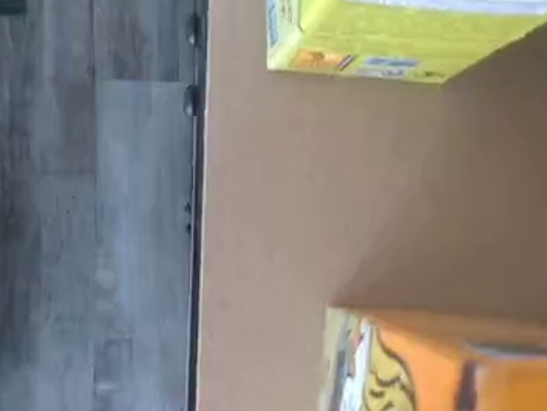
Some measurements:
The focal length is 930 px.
[request] In terms of distance from the camera, does point (14, 368) exceed point (458, 53)?
[reply] Yes.
[request] Checking: how far is point (487, 142) from my camera right now? Round it. Tell me briefly.
[reply] Point (487, 142) sits 26 centimetres from the camera.
[request] What is the distance between the camera and point (484, 285)? Round it. Tell me briefly.
[reply] Along the camera's viewing axis, point (484, 285) is 25 centimetres out.
[request] Please identify which of point (34, 57) and point (504, 37) is nearest the camera. Tell me briefly.
[reply] In the comparison between point (34, 57) and point (504, 37), the closer to the camera is point (504, 37).
[request] What distance separates point (181, 19) from the camera? Round it. Tell me briefly.
[reply] The camera sees point (181, 19) at a depth of 97 centimetres.
